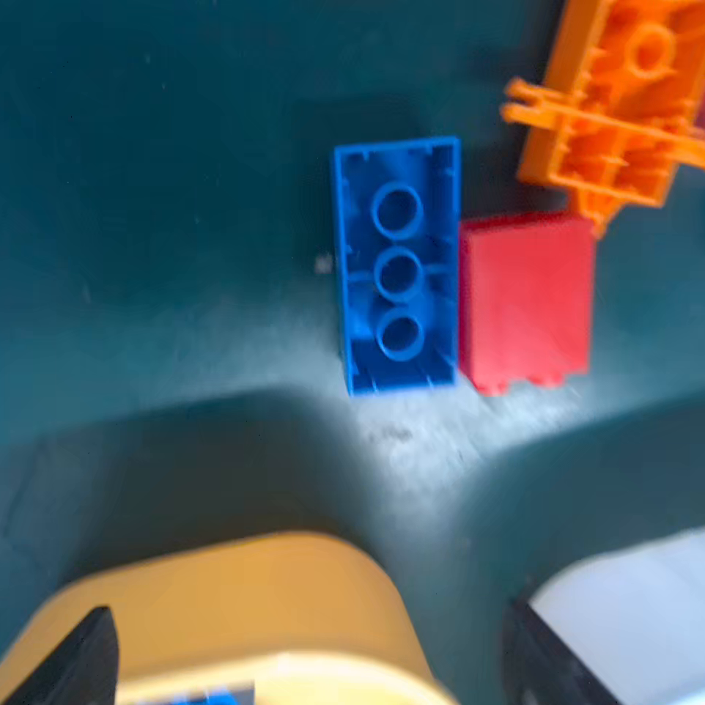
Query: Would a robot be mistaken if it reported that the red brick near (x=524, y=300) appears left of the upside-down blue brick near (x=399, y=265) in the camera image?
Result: yes
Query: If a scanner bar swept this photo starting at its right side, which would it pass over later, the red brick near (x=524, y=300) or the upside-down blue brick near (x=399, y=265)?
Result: the upside-down blue brick
